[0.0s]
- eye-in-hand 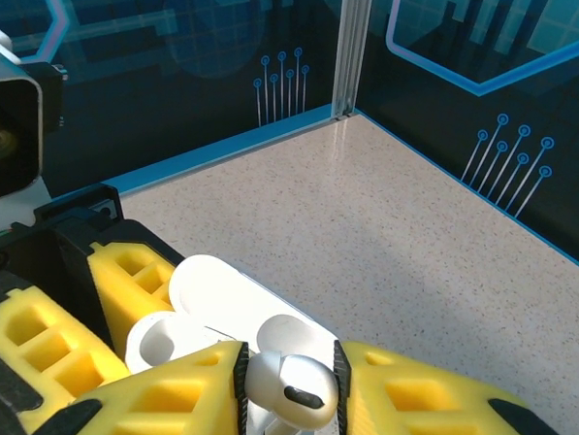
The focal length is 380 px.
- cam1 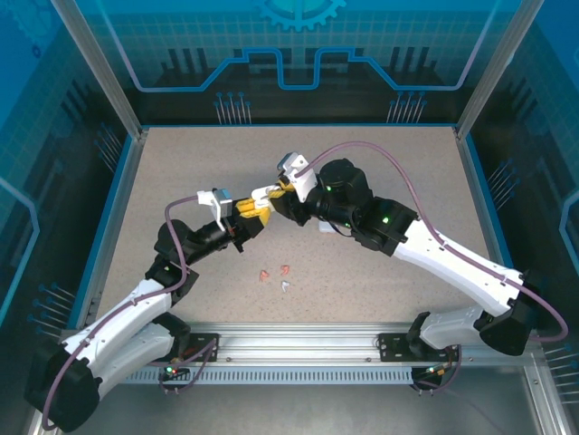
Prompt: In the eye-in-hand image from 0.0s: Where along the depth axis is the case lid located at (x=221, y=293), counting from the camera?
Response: 11.3 centimeters

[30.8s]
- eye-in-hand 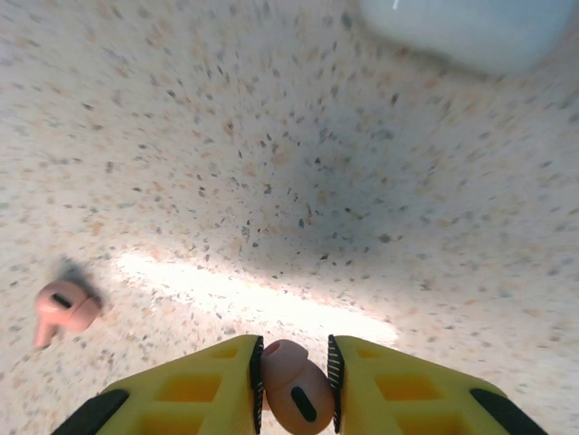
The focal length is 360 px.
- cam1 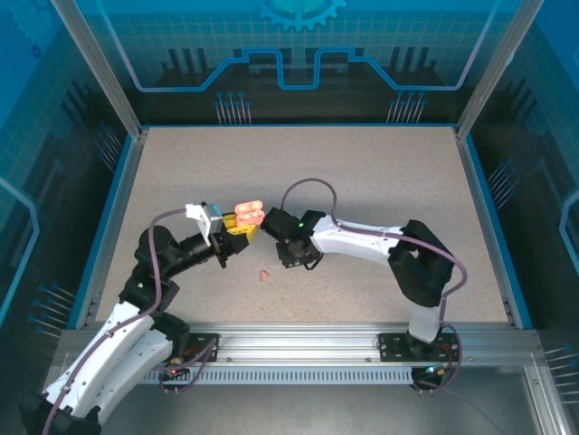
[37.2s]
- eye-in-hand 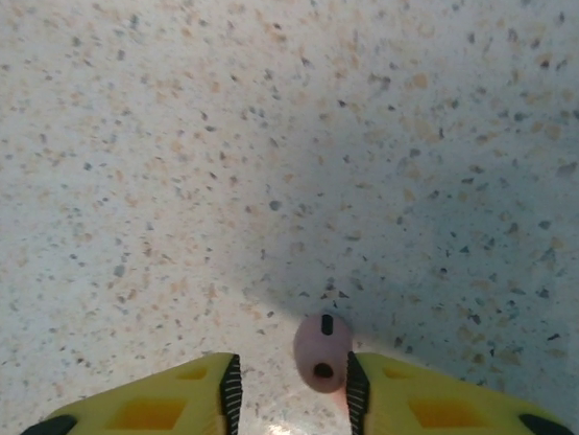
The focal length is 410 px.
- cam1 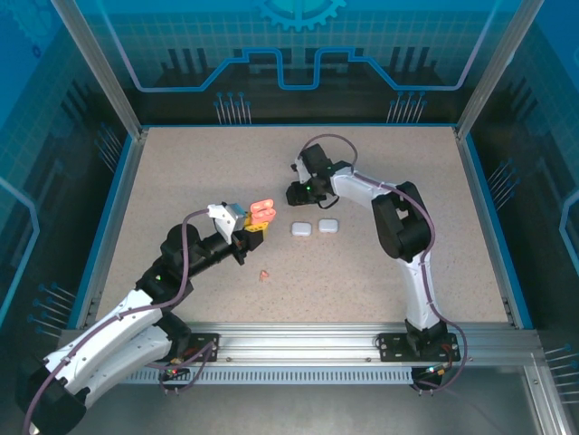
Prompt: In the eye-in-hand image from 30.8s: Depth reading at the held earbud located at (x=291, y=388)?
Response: 8.0 centimeters

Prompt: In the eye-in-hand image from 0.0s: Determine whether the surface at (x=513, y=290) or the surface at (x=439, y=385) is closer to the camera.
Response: The surface at (x=439, y=385)

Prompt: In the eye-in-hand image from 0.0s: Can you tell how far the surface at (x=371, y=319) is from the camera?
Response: 47.8 centimeters

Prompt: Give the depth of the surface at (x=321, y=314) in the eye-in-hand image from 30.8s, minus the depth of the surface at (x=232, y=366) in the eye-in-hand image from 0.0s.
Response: 6.1 centimeters

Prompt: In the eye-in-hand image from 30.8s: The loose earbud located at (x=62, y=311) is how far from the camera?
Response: 12.9 centimeters

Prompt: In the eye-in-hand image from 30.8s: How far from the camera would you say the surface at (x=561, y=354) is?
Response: 13.4 centimeters

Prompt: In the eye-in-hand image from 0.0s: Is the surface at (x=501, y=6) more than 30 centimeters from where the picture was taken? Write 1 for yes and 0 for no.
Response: 1

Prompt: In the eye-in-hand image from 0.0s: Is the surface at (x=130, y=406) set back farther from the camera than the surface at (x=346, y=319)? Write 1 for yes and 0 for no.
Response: 0

